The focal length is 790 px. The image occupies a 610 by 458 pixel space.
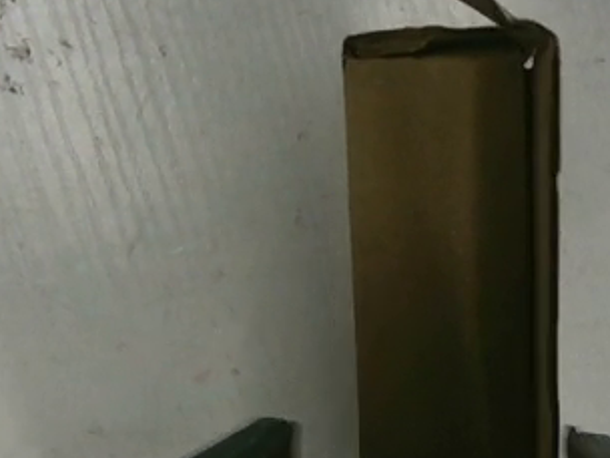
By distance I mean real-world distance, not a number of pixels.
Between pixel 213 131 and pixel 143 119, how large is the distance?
0.051 feet

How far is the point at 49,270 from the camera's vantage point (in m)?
0.187

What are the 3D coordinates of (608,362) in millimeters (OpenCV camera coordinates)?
(75, 33, 189)

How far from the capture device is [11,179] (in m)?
0.184

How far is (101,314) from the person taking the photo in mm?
188

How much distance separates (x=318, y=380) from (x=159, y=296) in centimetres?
4.1

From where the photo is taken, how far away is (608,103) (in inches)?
7.06

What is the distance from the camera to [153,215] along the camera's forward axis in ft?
0.605

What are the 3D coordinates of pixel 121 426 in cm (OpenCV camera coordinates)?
(-4.1, 4.4, 19.2)

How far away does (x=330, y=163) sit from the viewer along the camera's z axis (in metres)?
0.182

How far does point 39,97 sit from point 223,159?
42 millimetres

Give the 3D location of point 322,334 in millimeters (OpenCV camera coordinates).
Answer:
(4, 24, 188)

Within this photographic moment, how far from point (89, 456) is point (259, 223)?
65 mm

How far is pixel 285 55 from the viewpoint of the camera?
178 mm

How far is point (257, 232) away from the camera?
185mm

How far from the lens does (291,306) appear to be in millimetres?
187

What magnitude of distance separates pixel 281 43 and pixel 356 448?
97 mm

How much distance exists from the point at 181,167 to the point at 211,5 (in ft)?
0.121
